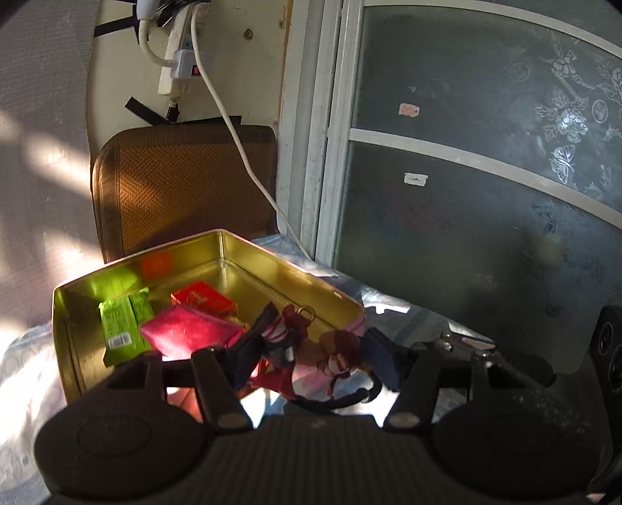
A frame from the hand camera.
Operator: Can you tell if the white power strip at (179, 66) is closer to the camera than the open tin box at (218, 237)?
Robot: Yep
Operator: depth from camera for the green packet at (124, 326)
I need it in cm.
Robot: 28.3
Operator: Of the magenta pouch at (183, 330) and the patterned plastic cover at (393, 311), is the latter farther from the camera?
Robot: Yep
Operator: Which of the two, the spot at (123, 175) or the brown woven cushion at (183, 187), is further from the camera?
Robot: brown woven cushion at (183, 187)
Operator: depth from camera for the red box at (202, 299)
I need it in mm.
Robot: 357
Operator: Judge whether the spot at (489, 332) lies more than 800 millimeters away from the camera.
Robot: Nope
